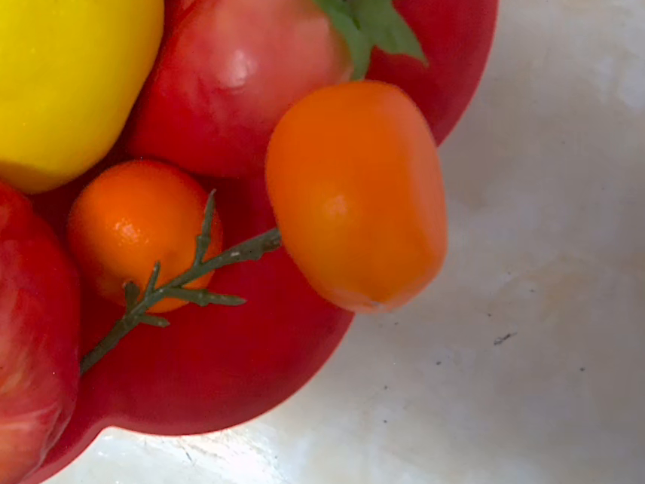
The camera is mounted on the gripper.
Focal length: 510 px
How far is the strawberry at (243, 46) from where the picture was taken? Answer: 11.5 centimetres
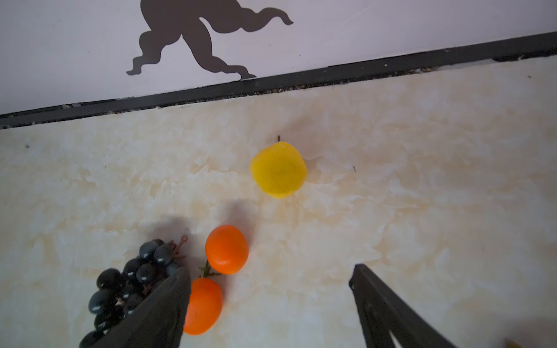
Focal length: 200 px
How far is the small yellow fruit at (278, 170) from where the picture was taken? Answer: 17.9 centimetres
